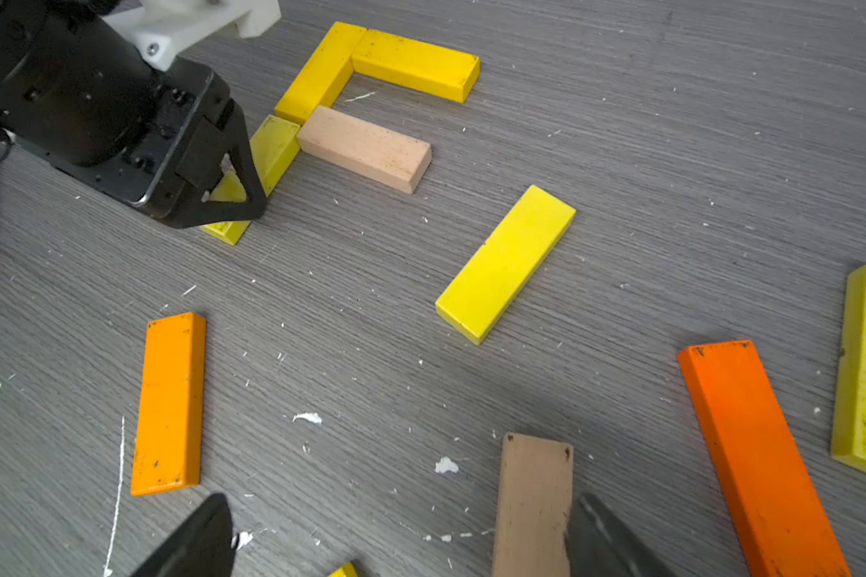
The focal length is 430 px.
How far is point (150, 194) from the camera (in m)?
0.186
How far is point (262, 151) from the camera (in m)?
0.288
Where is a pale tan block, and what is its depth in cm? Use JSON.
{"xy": [389, 157], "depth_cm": 27.3}
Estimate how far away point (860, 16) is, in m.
0.278
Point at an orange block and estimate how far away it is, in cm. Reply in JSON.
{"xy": [790, 546], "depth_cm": 16.5}
